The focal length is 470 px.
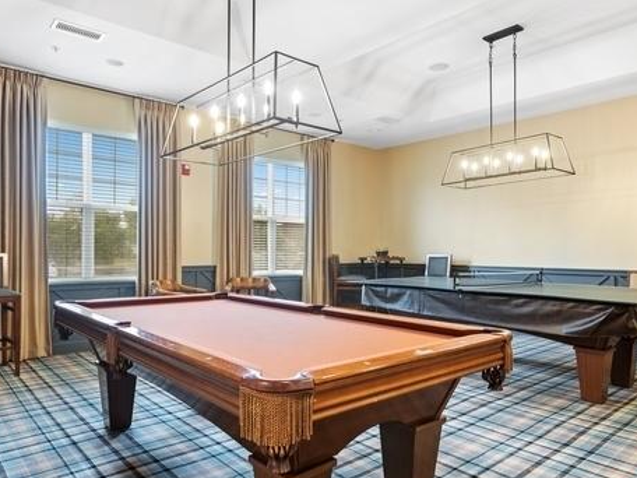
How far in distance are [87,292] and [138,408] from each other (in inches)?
88.1

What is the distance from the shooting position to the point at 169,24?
3.90m

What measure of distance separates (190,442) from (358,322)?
126 centimetres

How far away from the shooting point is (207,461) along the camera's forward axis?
2.46m

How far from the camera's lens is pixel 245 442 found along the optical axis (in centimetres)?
151

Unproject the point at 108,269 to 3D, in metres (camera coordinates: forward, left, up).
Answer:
(5.20, 2.40, -0.34)

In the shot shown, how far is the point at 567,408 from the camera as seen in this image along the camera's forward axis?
3.40 metres

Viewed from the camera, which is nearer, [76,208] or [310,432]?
[310,432]

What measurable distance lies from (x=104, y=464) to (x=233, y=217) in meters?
3.93

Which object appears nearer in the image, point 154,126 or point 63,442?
point 63,442

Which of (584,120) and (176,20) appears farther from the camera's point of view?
(584,120)

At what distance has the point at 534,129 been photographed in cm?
634

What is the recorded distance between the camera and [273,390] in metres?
1.19

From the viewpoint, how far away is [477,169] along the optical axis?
6884 mm

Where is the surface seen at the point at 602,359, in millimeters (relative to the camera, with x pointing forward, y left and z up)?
(3458, -2061, -882)

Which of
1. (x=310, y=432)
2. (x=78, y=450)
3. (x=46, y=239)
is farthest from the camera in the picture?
(x=46, y=239)

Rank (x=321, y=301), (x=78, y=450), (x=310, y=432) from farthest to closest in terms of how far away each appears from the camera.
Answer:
(x=321, y=301)
(x=78, y=450)
(x=310, y=432)

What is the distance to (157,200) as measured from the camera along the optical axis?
17.4 feet

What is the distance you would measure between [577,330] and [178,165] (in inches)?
174

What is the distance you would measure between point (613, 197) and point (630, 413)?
316cm

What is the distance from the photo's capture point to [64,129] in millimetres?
4910

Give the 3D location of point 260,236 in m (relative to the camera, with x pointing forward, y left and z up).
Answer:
(6.72, 0.85, 0.03)

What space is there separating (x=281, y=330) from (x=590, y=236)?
4.97 meters
